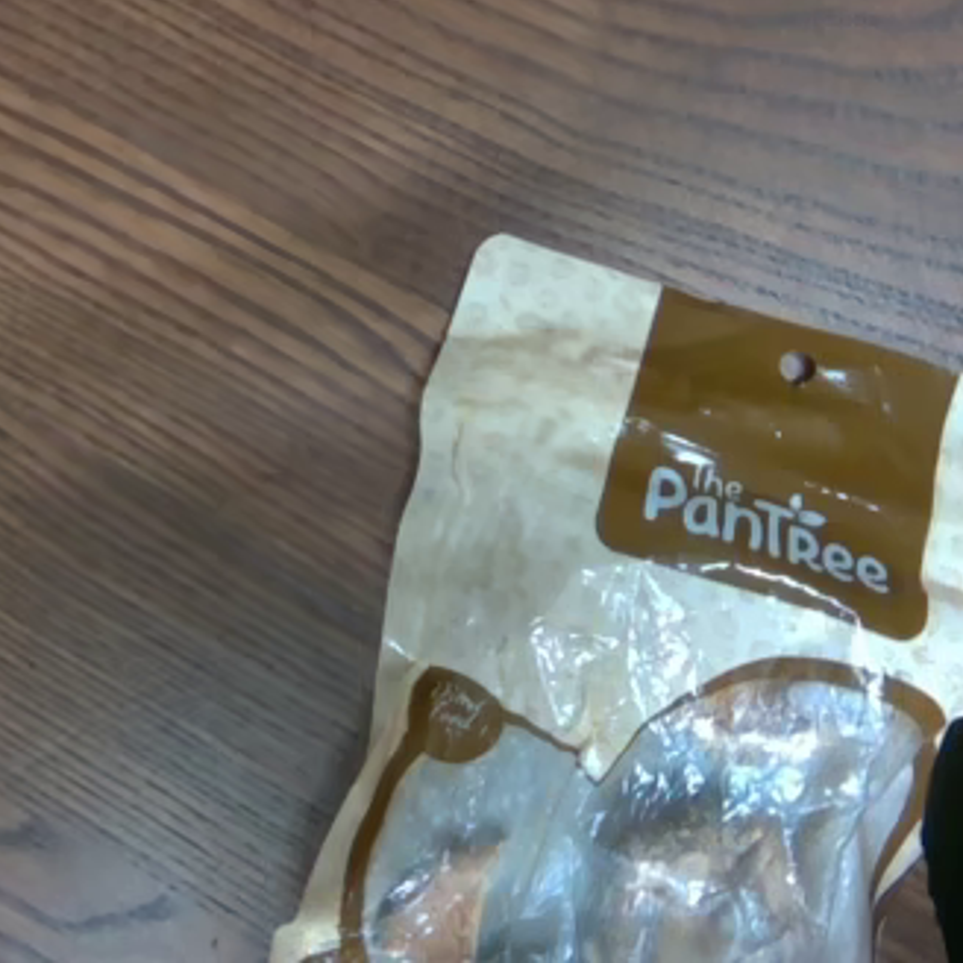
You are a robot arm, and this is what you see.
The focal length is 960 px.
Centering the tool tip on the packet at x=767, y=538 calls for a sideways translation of 7.5 centimetres right.
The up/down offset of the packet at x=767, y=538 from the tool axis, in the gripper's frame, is 3.3 centimetres down.
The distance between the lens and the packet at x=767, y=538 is 19.6 centimetres.
